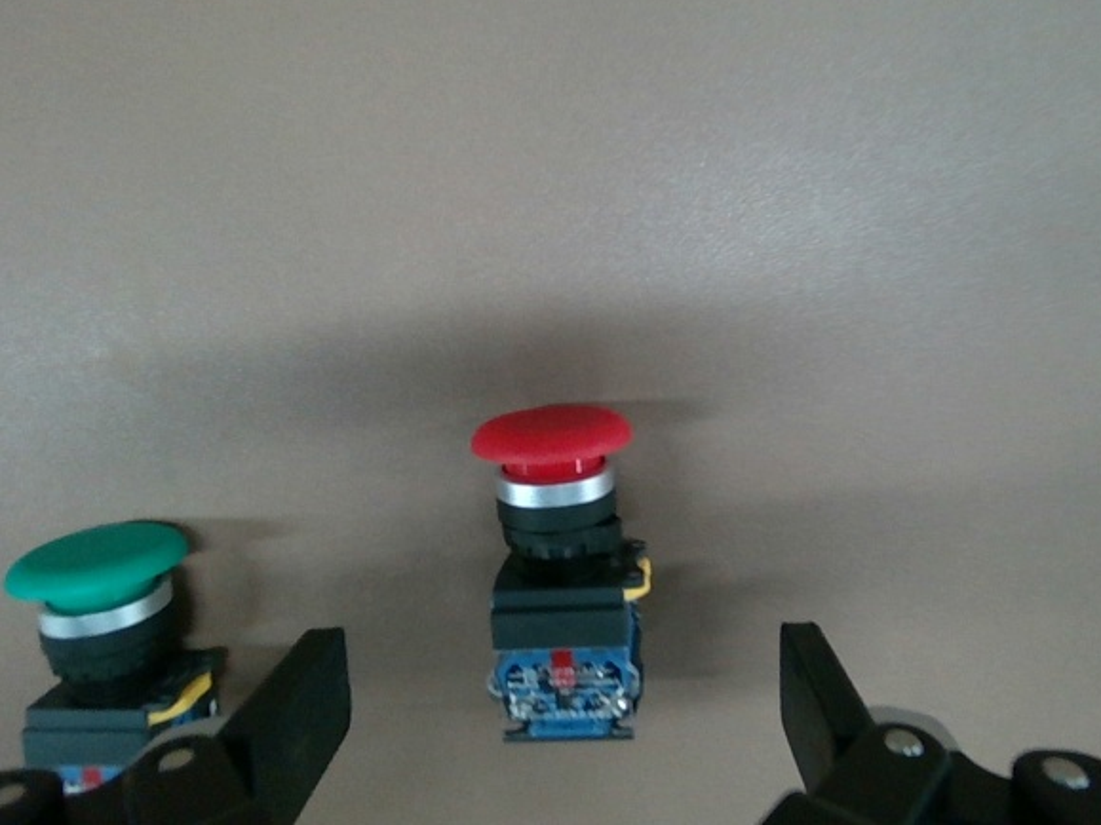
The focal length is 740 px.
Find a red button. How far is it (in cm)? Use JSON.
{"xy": [556, 443], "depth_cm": 17.8}
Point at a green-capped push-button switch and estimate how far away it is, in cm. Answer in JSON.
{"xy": [96, 569], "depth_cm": 18.6}
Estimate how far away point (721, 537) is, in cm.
20.2
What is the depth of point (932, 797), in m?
0.094
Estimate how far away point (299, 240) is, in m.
0.199
